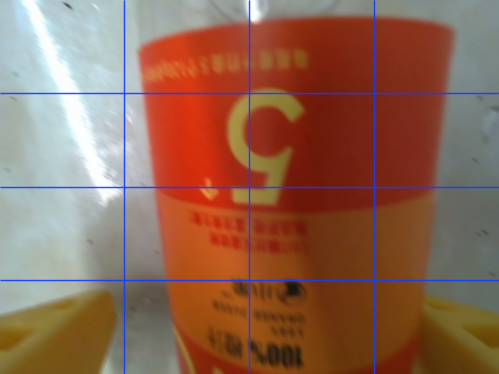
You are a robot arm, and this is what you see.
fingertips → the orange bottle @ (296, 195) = 6 cm.
